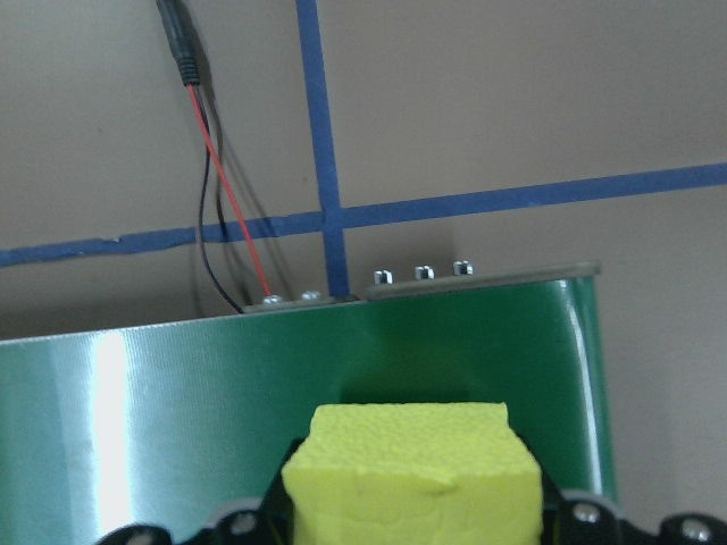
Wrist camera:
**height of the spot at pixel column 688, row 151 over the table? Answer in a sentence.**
Relative to the table, the height of the spot at pixel column 688, row 151 is 0.0 cm.

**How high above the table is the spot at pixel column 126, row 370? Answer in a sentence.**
The spot at pixel column 126, row 370 is 6.6 cm above the table.

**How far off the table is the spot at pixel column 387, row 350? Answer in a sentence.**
Measured up from the table, the spot at pixel column 387, row 350 is at 6.7 cm.

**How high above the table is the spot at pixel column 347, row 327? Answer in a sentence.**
The spot at pixel column 347, row 327 is 6.7 cm above the table.

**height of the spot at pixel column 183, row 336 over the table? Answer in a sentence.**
The spot at pixel column 183, row 336 is 6.7 cm above the table.

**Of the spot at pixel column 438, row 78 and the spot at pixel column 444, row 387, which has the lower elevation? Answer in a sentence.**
Of the spot at pixel column 438, row 78 and the spot at pixel column 444, row 387, the spot at pixel column 438, row 78 is lower.

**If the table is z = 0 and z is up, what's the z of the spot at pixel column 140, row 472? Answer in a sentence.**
The spot at pixel column 140, row 472 is 6.6 cm above the table.

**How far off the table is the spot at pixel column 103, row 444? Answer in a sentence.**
Relative to the table, the height of the spot at pixel column 103, row 444 is 6.6 cm.

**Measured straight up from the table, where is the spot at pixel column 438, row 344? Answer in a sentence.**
Relative to the table, the height of the spot at pixel column 438, row 344 is 6.7 cm.

